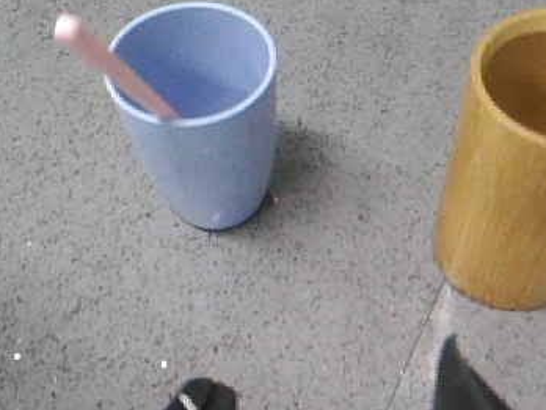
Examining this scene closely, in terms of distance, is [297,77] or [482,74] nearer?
[482,74]

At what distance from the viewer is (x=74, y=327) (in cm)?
40.2

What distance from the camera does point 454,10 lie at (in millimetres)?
525

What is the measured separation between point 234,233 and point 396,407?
0.130 meters

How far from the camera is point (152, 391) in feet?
1.245

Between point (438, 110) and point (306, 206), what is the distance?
108 mm

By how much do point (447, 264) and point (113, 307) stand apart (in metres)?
0.175

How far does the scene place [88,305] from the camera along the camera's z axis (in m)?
0.409

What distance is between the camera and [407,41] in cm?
50.9

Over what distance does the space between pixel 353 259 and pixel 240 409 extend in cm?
10.0

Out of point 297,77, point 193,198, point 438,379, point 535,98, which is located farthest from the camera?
point 297,77

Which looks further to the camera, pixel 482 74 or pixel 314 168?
pixel 314 168

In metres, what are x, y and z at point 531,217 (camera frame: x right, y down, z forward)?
(0.110, 0.005, 0.323)

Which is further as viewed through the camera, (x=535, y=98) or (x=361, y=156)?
(x=361, y=156)

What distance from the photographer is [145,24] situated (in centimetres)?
37.5

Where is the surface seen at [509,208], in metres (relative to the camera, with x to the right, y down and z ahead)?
(0.100, 0.001, 0.324)

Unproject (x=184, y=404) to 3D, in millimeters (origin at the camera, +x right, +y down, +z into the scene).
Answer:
(-12, 26, 102)

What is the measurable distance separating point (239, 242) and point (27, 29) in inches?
8.98

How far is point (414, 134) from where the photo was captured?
0.463 meters

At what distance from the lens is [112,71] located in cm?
27.2

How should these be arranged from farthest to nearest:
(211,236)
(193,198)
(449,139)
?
1. (449,139)
2. (211,236)
3. (193,198)

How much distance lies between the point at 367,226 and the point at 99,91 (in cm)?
19.5

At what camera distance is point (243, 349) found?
0.389 meters
